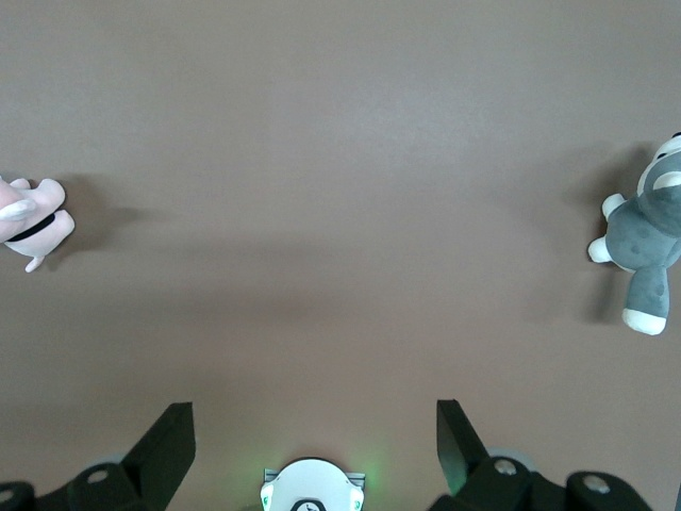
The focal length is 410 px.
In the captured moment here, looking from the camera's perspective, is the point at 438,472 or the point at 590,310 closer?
the point at 590,310

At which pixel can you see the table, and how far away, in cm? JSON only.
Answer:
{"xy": [351, 213], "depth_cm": 66.2}

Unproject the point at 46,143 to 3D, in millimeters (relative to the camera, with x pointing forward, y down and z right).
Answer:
(642, -180, -467)

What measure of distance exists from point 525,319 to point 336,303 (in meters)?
0.322

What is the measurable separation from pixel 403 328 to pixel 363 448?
0.794 ft

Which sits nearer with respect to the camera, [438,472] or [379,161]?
[379,161]

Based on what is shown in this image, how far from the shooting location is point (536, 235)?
669mm

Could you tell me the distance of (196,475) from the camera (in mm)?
761

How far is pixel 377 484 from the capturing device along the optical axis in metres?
0.763

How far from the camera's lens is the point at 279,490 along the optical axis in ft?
2.347

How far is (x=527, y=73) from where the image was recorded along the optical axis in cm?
61.9

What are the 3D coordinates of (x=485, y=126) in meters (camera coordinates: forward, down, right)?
(0.635, -0.203, 0.221)

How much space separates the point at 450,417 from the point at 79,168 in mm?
715

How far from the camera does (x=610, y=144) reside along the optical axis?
2.097 feet

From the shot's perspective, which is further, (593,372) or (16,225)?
(593,372)

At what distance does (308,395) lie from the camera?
72.7 centimetres

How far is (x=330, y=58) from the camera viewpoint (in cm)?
61.6

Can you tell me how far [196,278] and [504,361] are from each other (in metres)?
0.547
